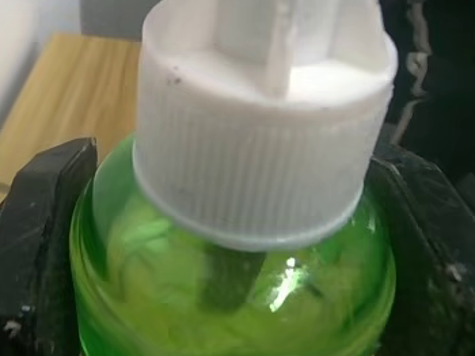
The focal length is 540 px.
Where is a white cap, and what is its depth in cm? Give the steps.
Position in the image: (269, 59)
Edges: (156, 5), (380, 21)
Apparent span = √((380 − 156)² + (21 − 5)²) = 225 px
Physical span ≈ 2.4 cm
Depth = focal length × physical span ÷ apparent span = 540 × 2.4 ÷ 225 = 5.8 cm
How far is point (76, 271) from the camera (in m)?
0.07
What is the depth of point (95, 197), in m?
0.07
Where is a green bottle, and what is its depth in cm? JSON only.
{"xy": [232, 264], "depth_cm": 6.1}
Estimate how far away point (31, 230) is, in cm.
6.6
